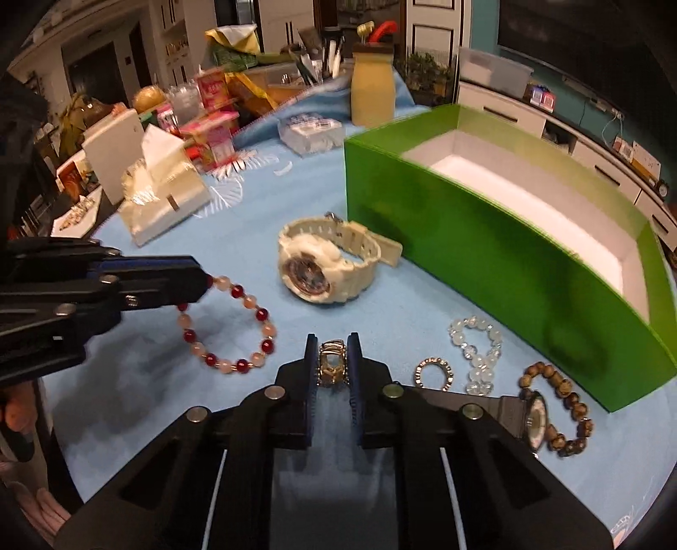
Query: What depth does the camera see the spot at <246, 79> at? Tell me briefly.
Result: Depth: 0.317 m.
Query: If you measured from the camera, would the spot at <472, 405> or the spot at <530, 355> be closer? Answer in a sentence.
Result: I'd say the spot at <472, 405>.
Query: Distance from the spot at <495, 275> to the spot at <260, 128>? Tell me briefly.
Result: Best guess: 0.342 m.
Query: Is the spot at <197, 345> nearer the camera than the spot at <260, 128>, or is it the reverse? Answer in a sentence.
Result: The spot at <197, 345> is in front.
